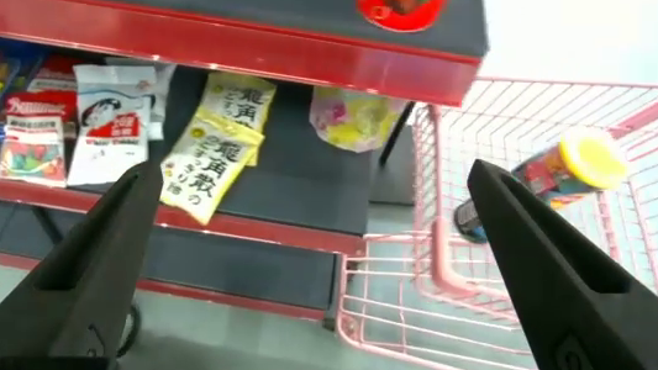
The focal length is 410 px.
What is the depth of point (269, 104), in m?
0.76
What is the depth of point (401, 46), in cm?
29.5
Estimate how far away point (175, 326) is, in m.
1.08
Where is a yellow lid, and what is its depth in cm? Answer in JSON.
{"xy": [593, 156], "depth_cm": 40.3}
